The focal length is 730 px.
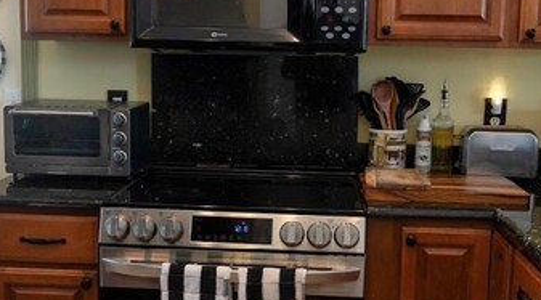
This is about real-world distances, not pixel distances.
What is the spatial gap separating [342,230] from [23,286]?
1.01 meters

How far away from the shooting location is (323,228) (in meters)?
2.16

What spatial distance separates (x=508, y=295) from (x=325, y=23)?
3.25 feet

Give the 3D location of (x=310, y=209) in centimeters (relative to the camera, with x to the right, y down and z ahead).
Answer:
(12, 18, 218)

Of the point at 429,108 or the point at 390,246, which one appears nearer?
the point at 390,246

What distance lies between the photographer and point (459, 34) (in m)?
2.40

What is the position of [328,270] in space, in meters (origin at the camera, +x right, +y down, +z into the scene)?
(0.17, 0.36, 2.16)

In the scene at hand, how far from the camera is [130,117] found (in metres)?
2.44

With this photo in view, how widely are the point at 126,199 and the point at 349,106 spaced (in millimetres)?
921

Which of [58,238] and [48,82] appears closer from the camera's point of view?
[58,238]

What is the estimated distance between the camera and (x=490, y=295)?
7.17 feet

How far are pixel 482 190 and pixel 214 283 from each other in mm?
895

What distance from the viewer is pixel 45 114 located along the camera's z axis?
2.43 m

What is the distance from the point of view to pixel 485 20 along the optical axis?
239cm

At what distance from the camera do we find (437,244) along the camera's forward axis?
2.19 m

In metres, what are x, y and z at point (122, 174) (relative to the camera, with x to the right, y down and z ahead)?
(-0.49, 0.08, 2.45)

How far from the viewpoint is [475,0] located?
2378 millimetres

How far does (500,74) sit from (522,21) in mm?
367

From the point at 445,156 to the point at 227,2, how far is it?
973 millimetres

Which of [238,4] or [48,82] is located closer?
[238,4]

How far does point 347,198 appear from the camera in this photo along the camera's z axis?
2.34 m
